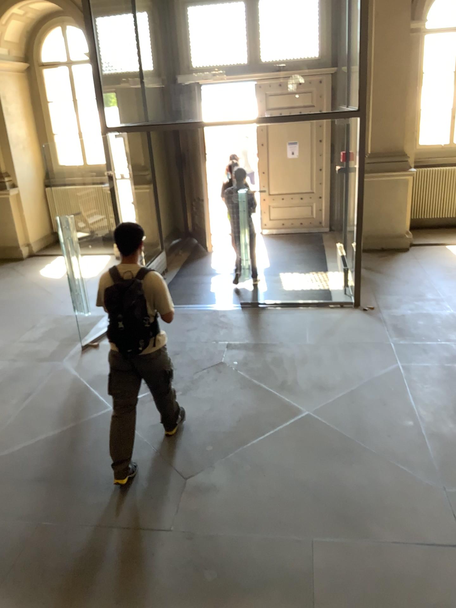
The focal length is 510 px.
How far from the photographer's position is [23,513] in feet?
11.4

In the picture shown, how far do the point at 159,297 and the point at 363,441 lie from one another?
196 cm

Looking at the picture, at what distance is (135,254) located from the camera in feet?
11.5

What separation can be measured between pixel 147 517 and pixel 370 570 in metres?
1.42

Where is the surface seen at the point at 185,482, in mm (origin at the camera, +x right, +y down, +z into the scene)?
(-300, 1330, 3662)

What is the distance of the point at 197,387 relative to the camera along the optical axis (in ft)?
16.3

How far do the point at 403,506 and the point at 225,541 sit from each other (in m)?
1.18

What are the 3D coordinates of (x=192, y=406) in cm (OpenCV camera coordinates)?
(-32, 99, 464)

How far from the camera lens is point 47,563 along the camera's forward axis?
3.08m

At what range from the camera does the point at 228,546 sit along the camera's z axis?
10.2 feet

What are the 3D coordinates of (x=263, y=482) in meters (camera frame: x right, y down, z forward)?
(0.26, 1.31, 3.61)

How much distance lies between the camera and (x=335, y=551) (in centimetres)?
302

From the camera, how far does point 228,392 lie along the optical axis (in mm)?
4836

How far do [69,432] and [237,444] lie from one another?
1.45 meters

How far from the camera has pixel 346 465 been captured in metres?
3.72

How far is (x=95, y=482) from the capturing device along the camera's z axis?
12.2 ft

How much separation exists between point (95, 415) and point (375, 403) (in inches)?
97.6
